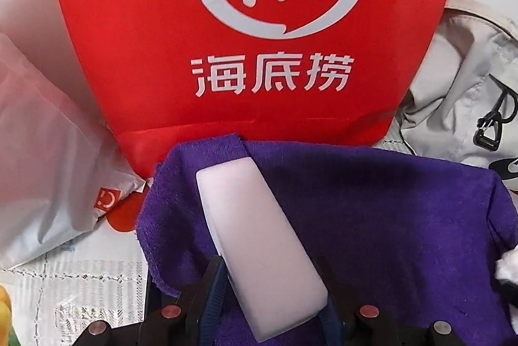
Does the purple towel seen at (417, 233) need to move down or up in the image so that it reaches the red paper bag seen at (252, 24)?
up
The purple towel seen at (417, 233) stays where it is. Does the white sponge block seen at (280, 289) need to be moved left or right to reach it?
right
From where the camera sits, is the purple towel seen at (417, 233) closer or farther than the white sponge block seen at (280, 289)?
farther
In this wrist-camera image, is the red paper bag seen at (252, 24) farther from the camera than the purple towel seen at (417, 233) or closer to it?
closer
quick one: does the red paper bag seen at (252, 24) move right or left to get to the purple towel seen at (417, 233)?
right
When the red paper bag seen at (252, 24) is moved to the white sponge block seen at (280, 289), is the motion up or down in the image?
down
